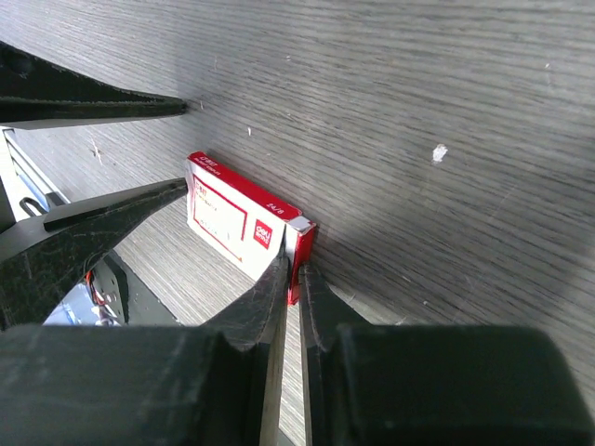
Q: Quick one: lateral offset from the jaws to the box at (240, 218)?
A) left: 2 cm
B) right: 2 cm
A: A
Q: Tell me whether the jaws would still fall short of the box once pushed 3.5 cm along their axis.
A) No
B) Yes
A: A
